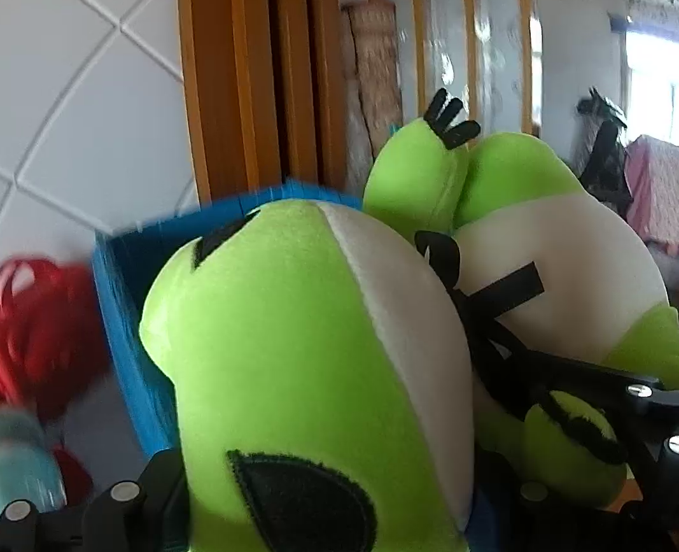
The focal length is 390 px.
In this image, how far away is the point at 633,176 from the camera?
259.3 centimetres

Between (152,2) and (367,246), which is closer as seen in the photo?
(367,246)

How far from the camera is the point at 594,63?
277.2cm

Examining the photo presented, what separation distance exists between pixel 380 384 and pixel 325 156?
113.6 cm

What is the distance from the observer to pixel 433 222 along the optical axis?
0.432ft

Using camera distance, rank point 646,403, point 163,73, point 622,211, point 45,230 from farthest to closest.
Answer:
point 622,211
point 163,73
point 45,230
point 646,403

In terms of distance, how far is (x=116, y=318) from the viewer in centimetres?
34.4

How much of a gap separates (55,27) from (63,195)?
1.291 ft

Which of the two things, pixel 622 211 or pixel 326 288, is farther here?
pixel 622 211

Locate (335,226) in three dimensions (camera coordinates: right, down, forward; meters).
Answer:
(-0.001, -0.010, 0.079)

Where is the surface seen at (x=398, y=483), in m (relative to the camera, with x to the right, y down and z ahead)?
(0.011, 0.038, 0.065)

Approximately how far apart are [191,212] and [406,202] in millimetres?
629

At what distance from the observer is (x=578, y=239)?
0.107m

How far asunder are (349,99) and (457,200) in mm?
1182

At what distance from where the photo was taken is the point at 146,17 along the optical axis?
70.6 cm

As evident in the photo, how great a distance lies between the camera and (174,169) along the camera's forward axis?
0.904 metres

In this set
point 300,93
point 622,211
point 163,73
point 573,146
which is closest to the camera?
point 163,73

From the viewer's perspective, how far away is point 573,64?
2845mm

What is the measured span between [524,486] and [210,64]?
3.140 ft

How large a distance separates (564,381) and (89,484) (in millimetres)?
628

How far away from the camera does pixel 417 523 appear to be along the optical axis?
64 mm

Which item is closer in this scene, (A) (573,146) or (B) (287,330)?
(B) (287,330)

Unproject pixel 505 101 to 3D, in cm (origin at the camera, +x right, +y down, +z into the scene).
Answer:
(61.1, -65.4, 125.7)
